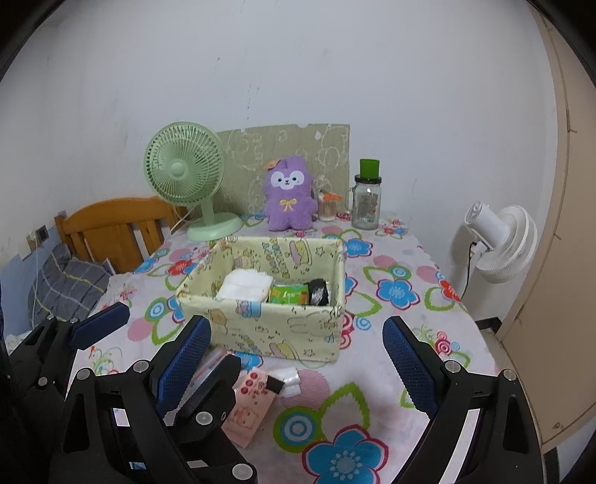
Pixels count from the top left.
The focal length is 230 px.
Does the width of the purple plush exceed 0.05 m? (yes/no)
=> yes
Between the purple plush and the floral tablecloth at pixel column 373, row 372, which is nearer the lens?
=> the floral tablecloth
